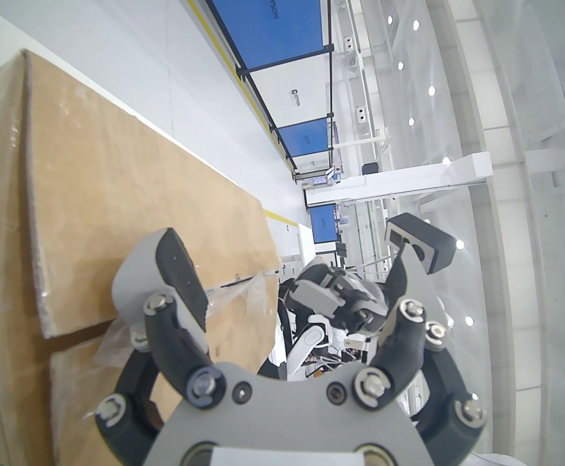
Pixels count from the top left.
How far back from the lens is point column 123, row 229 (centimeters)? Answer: 11.7 cm.
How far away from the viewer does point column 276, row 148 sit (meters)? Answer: 4.086 m.
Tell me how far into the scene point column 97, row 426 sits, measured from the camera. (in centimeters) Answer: 6.3 cm.
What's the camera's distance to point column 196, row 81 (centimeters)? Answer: 168.9 cm.
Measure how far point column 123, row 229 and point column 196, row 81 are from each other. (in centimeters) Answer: 203.2 cm.
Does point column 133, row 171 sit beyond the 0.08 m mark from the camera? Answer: Yes.
